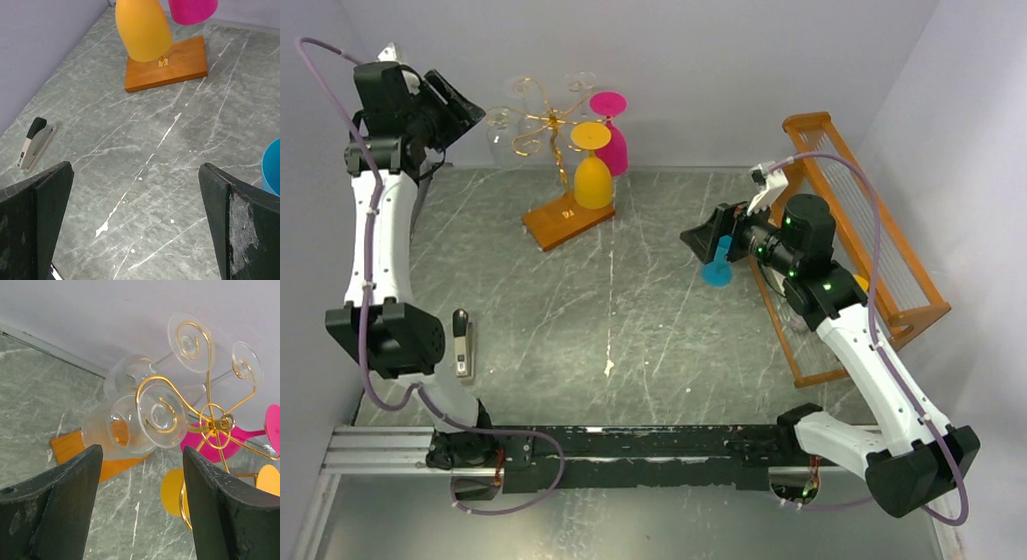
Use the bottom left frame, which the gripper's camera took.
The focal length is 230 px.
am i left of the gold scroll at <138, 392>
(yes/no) no
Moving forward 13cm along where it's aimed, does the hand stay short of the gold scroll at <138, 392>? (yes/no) no
